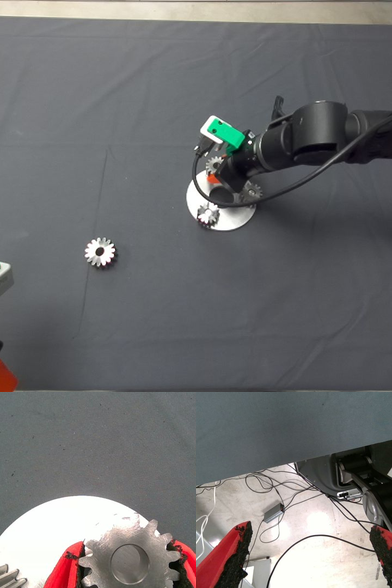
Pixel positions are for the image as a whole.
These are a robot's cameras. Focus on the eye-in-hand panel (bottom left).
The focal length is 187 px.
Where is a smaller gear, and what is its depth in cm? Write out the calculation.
Pixel: (130, 571)
Edges: (79, 562), (168, 566)
Apparent size = √((168 − 79)² + (566 − 562)²) = 89 px
True size ≈ 3.5 cm
Depth = focal length × true size ÷ apparent size = 187 × 3.5 ÷ 89 = 7.4 cm
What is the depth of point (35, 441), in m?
0.139
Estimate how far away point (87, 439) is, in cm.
14.2
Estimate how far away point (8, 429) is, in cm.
13.9
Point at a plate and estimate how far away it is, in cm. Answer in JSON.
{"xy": [50, 529], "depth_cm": 12.6}
